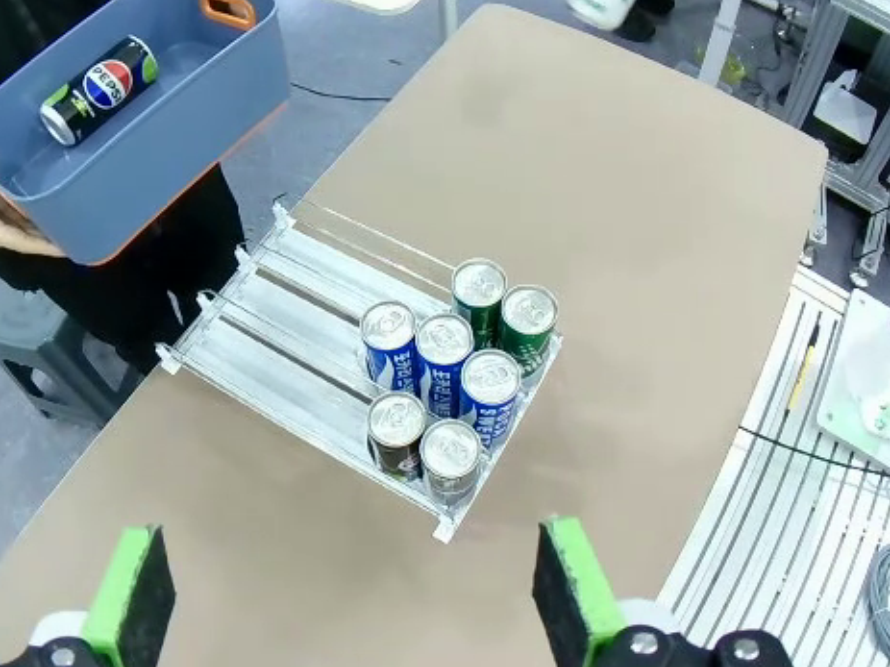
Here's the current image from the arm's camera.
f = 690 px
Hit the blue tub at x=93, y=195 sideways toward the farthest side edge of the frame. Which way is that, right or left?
Right

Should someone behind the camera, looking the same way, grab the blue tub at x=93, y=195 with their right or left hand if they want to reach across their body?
Right

